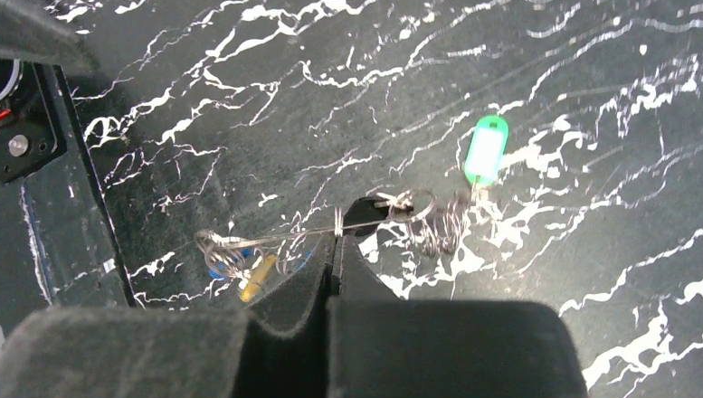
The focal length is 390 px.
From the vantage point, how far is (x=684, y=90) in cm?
24.9

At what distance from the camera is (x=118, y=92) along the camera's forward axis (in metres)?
0.346

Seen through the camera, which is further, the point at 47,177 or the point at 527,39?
the point at 47,177

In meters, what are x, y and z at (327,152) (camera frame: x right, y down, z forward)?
(-0.018, -0.035, 0.295)

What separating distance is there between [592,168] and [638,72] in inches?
2.87

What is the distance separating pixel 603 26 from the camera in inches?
10.48

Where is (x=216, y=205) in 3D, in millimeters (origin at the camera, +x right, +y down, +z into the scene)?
(-105, 5, 307)

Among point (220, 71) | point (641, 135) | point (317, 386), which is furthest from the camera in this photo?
point (220, 71)

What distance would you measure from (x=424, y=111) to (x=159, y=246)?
0.231 meters

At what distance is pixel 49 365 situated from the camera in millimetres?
31

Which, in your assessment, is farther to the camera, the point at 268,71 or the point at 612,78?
the point at 268,71

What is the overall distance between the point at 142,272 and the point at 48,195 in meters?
0.124

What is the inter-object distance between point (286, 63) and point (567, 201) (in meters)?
0.231

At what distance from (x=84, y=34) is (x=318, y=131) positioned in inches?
10.06

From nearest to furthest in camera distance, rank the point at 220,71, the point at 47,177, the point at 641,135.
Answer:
the point at 641,135, the point at 220,71, the point at 47,177

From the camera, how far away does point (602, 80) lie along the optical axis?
0.261 m

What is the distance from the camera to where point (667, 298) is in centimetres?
23.3

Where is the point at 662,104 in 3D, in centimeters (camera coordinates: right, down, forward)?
(20.4, -6.2, 25.0)

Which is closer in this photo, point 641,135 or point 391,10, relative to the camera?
point 641,135

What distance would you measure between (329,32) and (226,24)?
9.3cm

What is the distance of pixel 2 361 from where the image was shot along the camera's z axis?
0.103 feet

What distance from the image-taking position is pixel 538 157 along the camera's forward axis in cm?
26.2

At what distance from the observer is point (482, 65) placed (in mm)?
280
